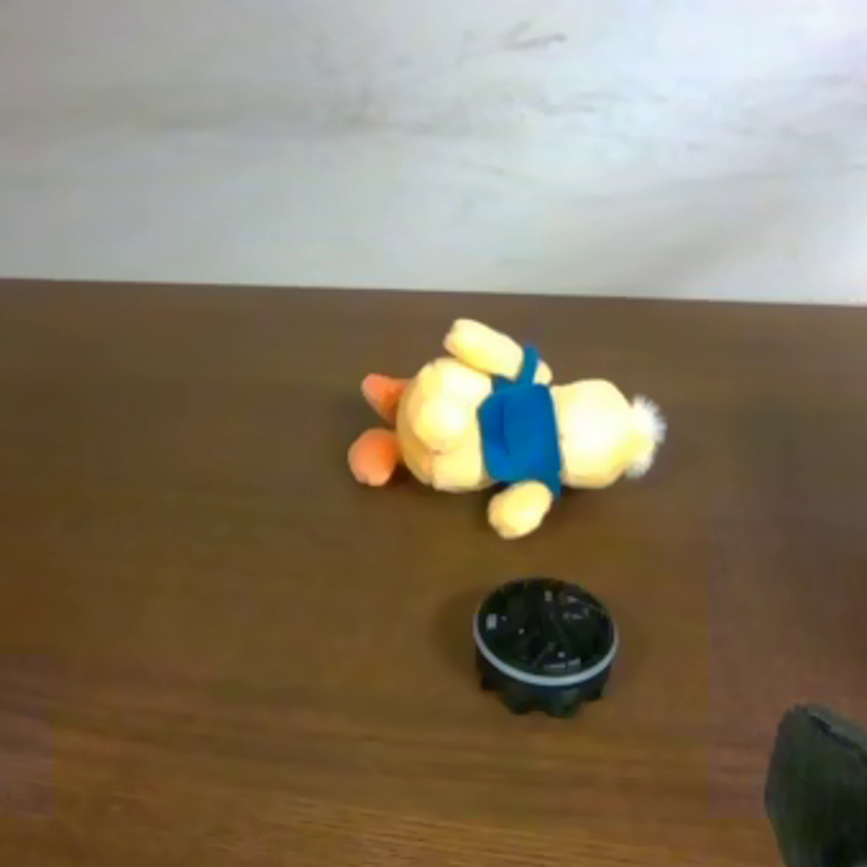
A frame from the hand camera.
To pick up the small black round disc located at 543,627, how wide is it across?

About 5.0 cm.

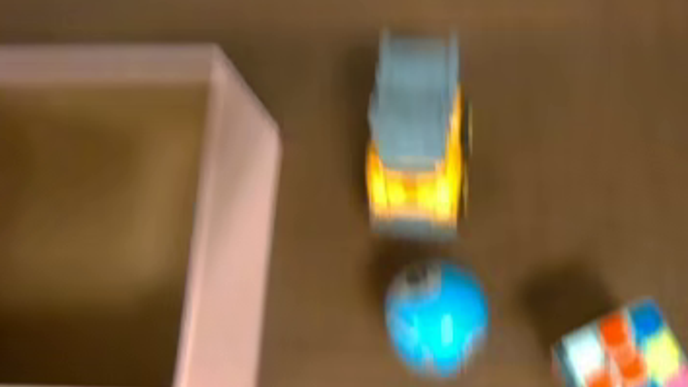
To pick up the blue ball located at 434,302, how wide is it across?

About 5.6 cm.

